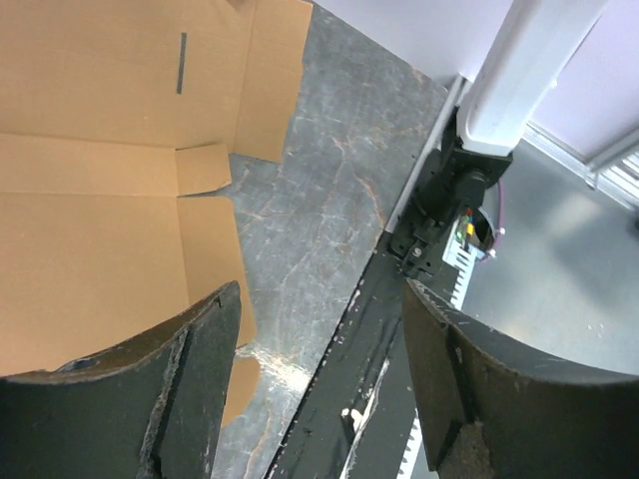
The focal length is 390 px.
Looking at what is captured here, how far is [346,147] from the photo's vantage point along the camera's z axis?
1.757ft

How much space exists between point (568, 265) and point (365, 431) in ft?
1.326

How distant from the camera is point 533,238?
57.8 cm

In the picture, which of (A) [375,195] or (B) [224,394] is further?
(A) [375,195]

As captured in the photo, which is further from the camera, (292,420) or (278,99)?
(278,99)

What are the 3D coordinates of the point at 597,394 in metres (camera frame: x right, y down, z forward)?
(0.031, 0.018, 0.045)

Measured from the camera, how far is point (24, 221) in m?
0.359

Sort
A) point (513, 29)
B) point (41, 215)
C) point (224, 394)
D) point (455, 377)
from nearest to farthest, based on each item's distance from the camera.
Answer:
point (455, 377)
point (224, 394)
point (513, 29)
point (41, 215)

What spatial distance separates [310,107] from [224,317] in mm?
469

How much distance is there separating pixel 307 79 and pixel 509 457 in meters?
0.571

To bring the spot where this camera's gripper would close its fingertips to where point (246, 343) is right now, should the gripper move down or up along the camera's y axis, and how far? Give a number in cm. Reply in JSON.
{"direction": "down", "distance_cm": 8.2}

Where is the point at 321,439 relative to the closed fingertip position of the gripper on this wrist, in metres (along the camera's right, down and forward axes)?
(-0.001, 0.169, 0.219)

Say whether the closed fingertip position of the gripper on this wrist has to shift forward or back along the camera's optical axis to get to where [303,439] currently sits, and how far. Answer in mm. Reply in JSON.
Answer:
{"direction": "forward", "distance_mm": 214}

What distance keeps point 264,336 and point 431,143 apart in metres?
0.389

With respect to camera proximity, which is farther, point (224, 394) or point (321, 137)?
point (321, 137)

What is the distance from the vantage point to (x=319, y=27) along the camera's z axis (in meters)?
0.626

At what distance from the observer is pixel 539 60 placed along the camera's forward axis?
1.006 ft

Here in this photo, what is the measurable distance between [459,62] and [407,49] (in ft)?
0.306

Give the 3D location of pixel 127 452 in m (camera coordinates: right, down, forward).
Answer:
(-0.034, 0.036, 0.066)

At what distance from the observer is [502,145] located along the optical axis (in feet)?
1.258

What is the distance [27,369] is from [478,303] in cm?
47.1

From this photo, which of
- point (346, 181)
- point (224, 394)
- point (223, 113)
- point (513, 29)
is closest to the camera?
point (224, 394)

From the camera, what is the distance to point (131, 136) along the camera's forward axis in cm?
41.4

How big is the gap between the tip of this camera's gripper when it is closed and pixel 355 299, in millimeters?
298

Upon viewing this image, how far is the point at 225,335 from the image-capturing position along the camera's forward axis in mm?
126

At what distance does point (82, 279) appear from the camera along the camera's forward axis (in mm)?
358

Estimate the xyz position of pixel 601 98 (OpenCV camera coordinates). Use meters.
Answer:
(0.440, -0.227, 0.618)
